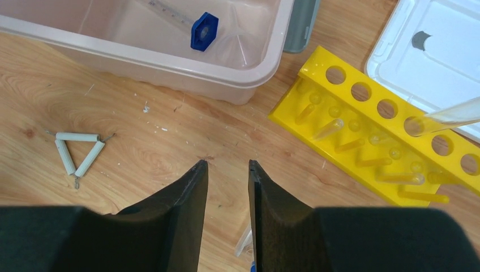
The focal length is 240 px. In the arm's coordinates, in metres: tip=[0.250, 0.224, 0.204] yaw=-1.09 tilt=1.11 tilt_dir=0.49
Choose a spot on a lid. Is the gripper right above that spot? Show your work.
Lid: at (424, 59)
Going straight down, the gripper lands at: (236, 182)
Gap right in the image: about 0.275 m
Gap up in the image: about 0.175 m
Image right, in the arm's axes = (cos(yaw), sin(yaw)) = (cos(-1.09), sin(-1.09)) = (0.462, -0.887)
Image up, in the arm's axes = (-sin(yaw), cos(yaw)) = (0.887, 0.462)
Move = gap right * image right + gap up * image up = 0.275 * (0.462, -0.887) + 0.175 * (0.887, 0.462) = (0.282, -0.163) m
Target = tip + move = (0.250, 0.224) + (0.282, -0.163) = (0.532, 0.061) m
Length of the move = sqrt(0.282^2 + (-0.163)^2) = 0.326 m
Lined up (within 0.02 m)? 0.326 >= 0.02, so no
